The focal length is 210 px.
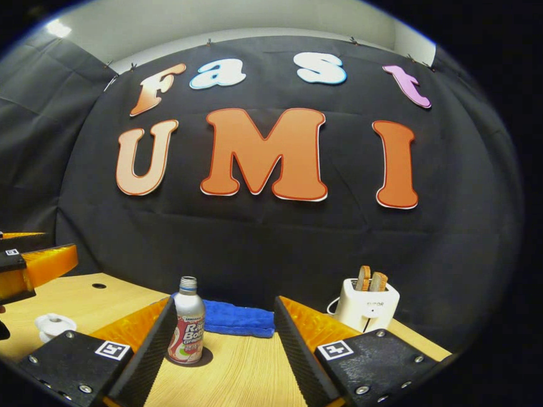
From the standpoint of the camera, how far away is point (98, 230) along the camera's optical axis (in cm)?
60.3

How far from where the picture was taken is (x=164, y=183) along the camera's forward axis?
0.621 m

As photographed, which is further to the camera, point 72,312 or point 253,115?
point 253,115

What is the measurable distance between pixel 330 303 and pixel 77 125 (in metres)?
1.570

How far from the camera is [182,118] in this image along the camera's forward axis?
655 millimetres

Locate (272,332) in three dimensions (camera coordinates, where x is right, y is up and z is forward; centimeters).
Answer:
(2.3, -33.6, 38.2)

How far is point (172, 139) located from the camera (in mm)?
643

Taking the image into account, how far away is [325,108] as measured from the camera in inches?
24.45

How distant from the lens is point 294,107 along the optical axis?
0.627 metres

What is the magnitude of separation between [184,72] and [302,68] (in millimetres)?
563

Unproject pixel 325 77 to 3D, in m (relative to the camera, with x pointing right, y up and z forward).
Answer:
(0.255, 0.570, 0.648)

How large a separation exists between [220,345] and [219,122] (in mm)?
736

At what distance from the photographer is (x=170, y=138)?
645 millimetres

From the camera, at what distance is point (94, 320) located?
246 mm

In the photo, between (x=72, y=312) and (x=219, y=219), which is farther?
(x=219, y=219)

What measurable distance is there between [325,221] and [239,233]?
259mm

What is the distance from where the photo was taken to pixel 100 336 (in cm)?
5.2

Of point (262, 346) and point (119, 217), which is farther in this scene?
point (119, 217)

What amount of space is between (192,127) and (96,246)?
0.693 metres

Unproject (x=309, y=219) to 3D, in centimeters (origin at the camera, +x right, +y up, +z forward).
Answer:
(11.2, -5.1, 58.1)

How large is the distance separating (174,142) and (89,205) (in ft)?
1.704
